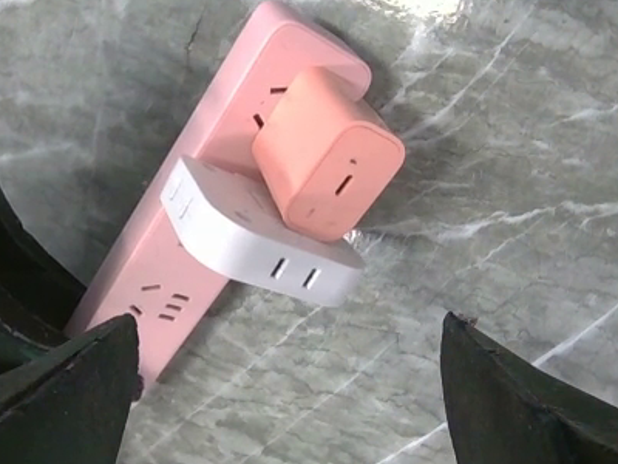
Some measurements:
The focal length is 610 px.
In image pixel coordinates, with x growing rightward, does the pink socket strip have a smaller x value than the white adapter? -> yes
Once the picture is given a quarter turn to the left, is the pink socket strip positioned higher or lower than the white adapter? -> lower
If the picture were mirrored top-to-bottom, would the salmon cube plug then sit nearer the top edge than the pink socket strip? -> no
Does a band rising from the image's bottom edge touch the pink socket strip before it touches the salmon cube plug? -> yes
